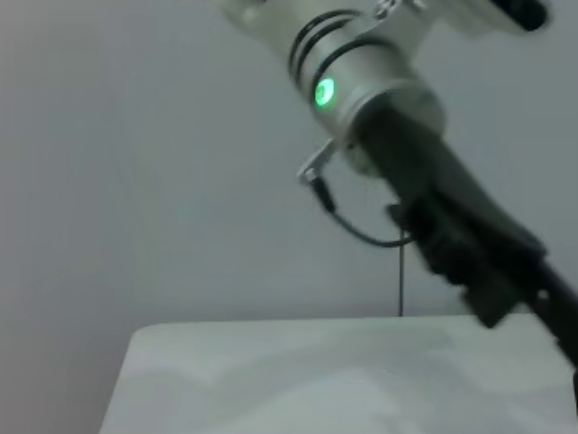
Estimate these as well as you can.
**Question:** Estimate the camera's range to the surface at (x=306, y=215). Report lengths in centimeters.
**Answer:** roughly 80.2 cm

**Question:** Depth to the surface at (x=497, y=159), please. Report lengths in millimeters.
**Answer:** roughly 803 mm

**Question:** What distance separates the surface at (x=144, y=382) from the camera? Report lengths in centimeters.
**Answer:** roughly 66.7 cm

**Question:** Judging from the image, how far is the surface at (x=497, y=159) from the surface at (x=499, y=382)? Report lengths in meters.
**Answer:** roughly 0.205 m

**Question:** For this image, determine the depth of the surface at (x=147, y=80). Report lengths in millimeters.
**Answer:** roughly 766 mm

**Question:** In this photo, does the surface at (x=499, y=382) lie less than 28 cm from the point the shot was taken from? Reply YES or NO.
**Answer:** NO

